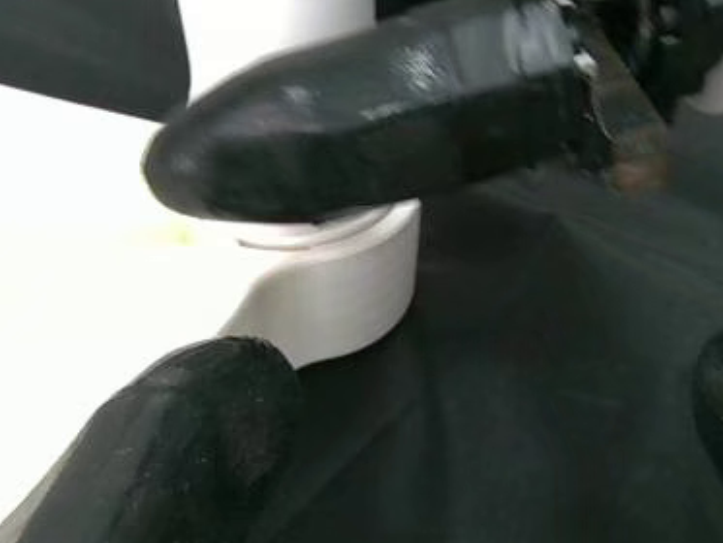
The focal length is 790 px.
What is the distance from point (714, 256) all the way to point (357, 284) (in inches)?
5.13

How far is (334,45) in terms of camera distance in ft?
0.389

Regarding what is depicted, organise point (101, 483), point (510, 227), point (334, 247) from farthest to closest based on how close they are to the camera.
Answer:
1. point (510, 227)
2. point (334, 247)
3. point (101, 483)

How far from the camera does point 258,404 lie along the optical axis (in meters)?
0.089

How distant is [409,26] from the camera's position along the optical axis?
11.6 cm

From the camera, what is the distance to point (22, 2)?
0.297 metres

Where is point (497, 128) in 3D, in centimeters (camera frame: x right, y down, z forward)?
(2.0, -2.1, 11.4)

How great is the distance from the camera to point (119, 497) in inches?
2.47

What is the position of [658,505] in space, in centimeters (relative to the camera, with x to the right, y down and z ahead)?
(7.1, 5.6, 18.1)

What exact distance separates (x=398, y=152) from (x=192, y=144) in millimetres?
31

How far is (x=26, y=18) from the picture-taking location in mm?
288

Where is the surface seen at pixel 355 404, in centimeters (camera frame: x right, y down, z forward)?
(-0.1, 3.4, 20.2)

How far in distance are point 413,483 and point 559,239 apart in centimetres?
9.9

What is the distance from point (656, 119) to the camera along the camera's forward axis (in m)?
0.106

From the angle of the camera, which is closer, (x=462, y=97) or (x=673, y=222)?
(x=462, y=97)

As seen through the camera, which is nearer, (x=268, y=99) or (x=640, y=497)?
(x=268, y=99)

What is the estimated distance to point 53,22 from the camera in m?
0.286

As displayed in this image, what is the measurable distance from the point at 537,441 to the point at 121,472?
146mm

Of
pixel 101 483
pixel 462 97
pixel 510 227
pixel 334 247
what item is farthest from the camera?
pixel 510 227

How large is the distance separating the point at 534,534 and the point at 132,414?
13.0 centimetres

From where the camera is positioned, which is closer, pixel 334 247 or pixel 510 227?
pixel 334 247

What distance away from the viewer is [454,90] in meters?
0.110

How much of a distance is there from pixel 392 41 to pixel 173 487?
7.3cm
